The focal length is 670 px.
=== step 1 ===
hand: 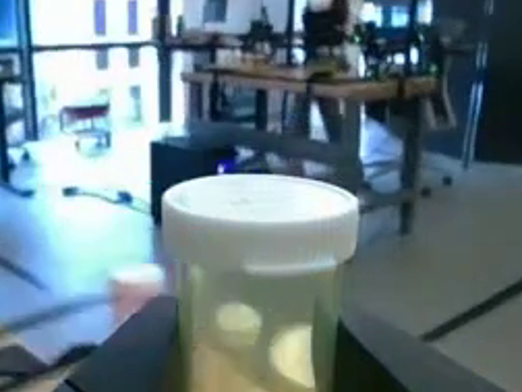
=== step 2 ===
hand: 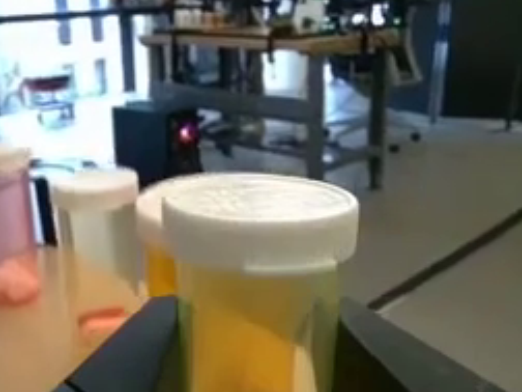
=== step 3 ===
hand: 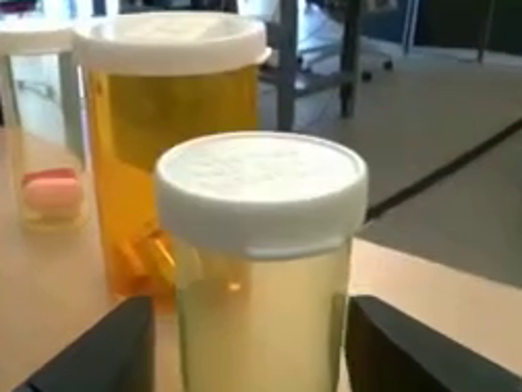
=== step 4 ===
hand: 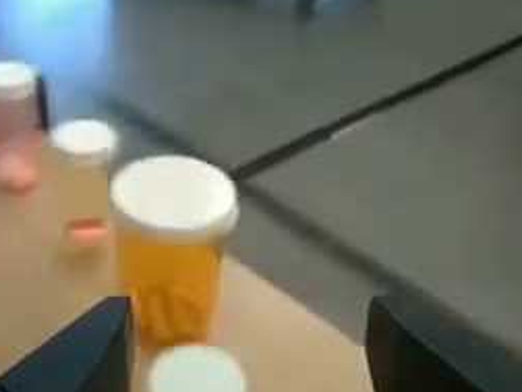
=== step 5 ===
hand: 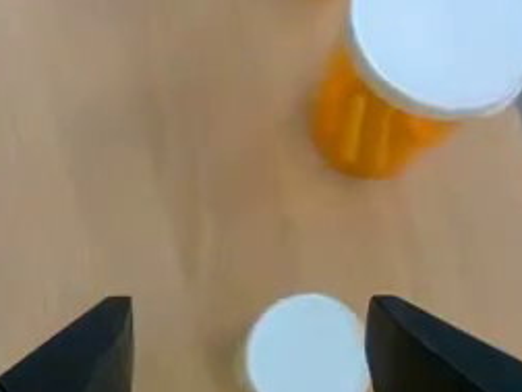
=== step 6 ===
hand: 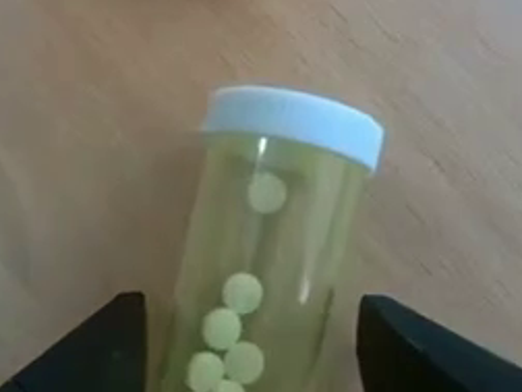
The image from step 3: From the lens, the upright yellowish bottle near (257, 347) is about 0.1 m away.
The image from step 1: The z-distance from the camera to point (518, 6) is 4.3 m.
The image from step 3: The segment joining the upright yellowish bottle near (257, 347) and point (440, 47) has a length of 4.6 m.
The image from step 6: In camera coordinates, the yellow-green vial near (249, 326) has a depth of 0.1 m.
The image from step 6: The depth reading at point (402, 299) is 0.1 m.
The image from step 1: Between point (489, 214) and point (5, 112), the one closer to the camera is point (489, 214).
